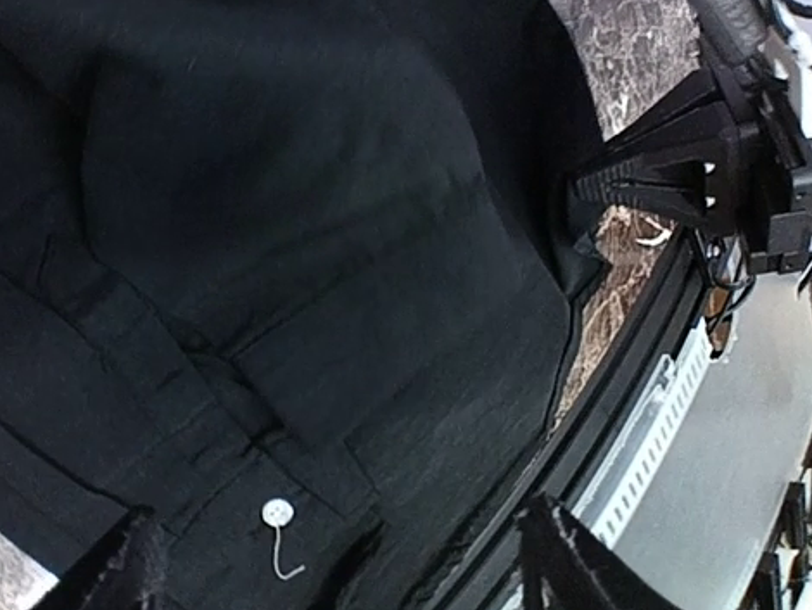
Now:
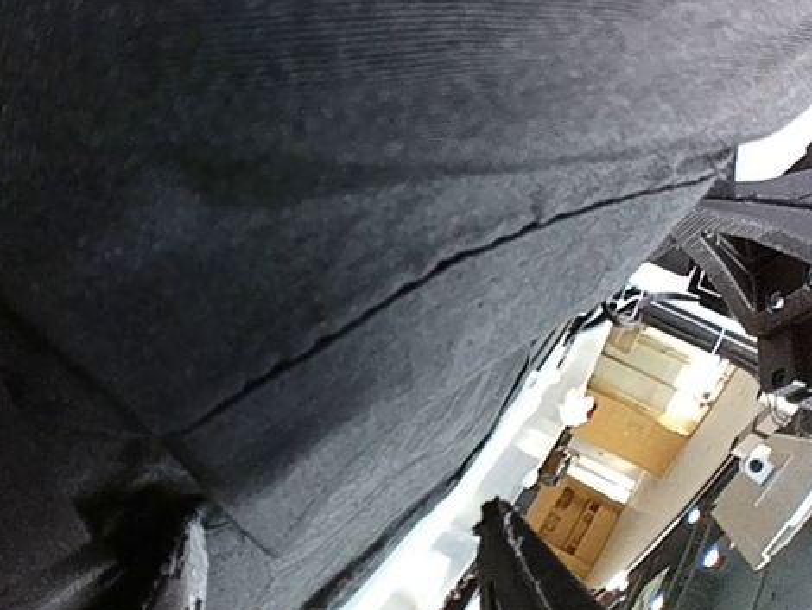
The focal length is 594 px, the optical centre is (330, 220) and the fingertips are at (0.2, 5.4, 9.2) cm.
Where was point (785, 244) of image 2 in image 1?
[659, 160]
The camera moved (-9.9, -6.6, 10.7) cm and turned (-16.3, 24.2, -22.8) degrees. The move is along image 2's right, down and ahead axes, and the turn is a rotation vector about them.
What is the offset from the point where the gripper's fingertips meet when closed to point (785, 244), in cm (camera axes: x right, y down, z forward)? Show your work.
Match in image 1: (659, 160)
Lens distortion: too large to triangulate
Depth by eye ≈ 16.2 cm
Right of the camera ≈ 15.6 cm
Down from the camera ≈ 0.8 cm
From the fingertips = (right, down, depth) − fingertips = (15.6, 0.8, 16.2) − (0.2, 5.4, 9.2) = (15.4, -4.6, 7.0) cm
Between the fingers? no
